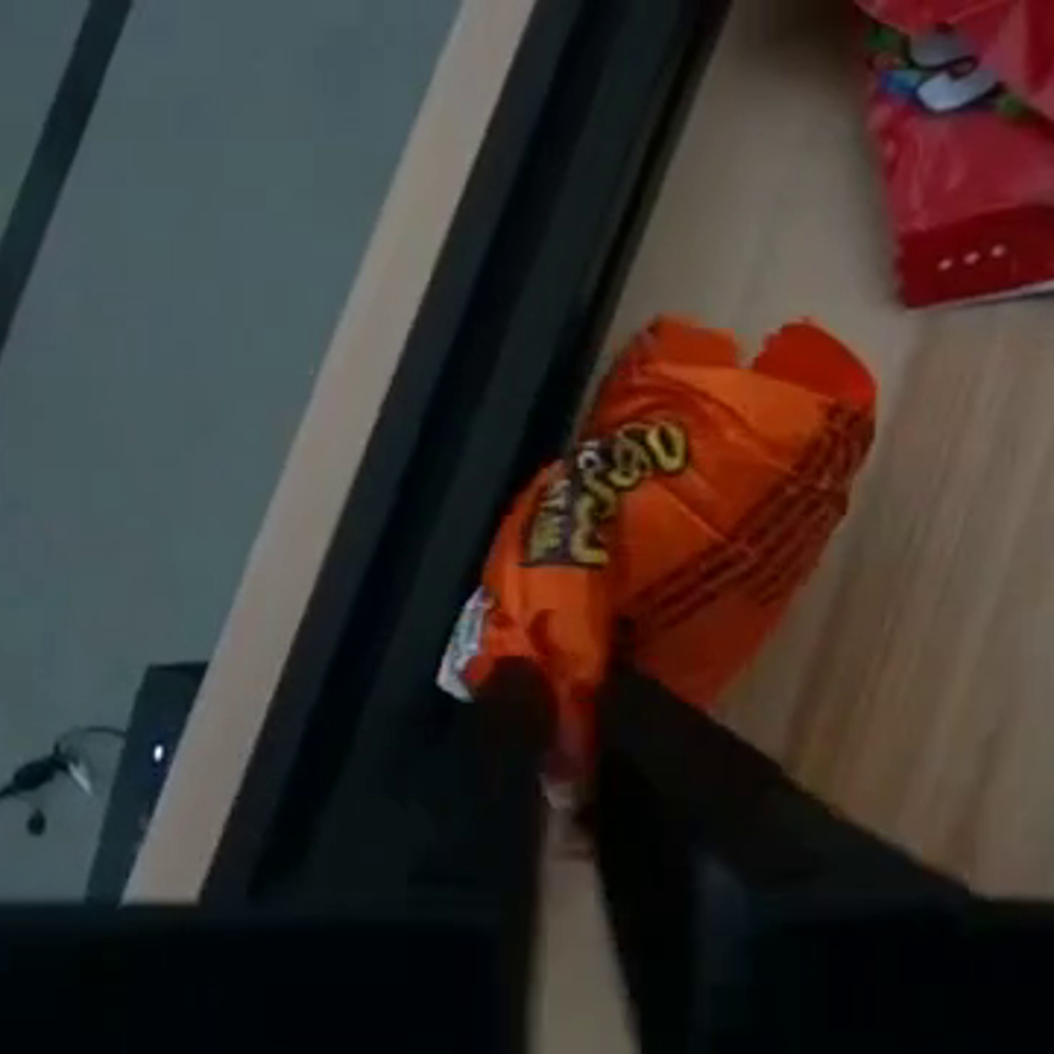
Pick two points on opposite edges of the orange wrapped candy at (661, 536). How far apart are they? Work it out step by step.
Actual size: about 3.1 cm
Edges: (555, 461), (777, 619)
Size in the image = sqrt((777 - 555)^2 + (619 - 461)^2) = 272 px
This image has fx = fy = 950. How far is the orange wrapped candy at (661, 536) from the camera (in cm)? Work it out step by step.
Depth = focal length * actual size / size in the image = 950 * 3.1 / 272 = 10.8 cm
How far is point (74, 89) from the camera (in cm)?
129.1
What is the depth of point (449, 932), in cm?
3.6
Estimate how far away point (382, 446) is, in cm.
11.8
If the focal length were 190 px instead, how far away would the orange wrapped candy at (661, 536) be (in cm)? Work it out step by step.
Depth = focal length * actual size / size in the image = 190 * 3.1 / 272 = 2.2 cm
